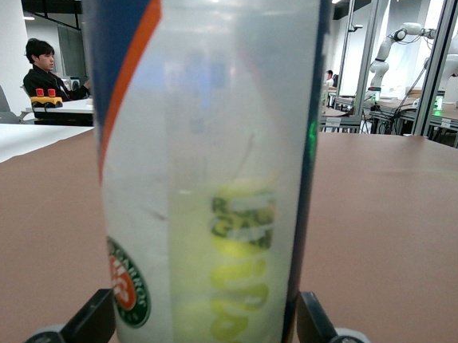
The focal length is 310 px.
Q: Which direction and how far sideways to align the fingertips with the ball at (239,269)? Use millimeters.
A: 15 millimeters to the right
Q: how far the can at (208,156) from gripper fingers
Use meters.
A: ~0.103 meters
